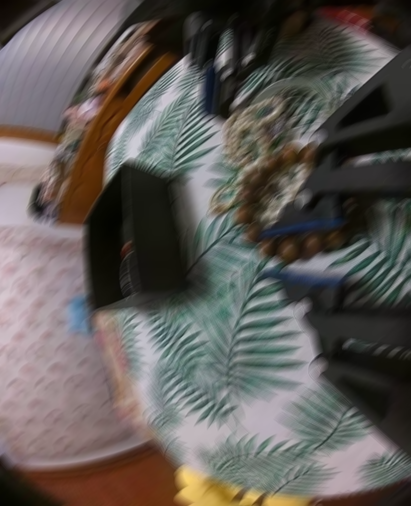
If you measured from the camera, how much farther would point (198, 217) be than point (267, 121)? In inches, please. Estimated 2.4 inches.
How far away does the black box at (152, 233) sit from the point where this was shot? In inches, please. Somewhere near 6.3 inches.
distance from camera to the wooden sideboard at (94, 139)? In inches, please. About 41.7 inches.
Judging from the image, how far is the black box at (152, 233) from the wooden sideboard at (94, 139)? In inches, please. I get 55.2 inches.
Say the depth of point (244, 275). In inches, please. Depth: 5.6 inches.
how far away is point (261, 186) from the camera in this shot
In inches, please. It's 4.7 inches away.
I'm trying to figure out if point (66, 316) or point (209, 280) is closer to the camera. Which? Looks like point (209, 280).
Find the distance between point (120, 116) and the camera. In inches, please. The depth is 38.2 inches.
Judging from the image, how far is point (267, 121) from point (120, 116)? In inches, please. 51.4 inches
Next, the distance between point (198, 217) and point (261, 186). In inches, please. It comes to 2.8 inches.
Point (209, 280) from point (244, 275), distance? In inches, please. Best guess: 1.3 inches.
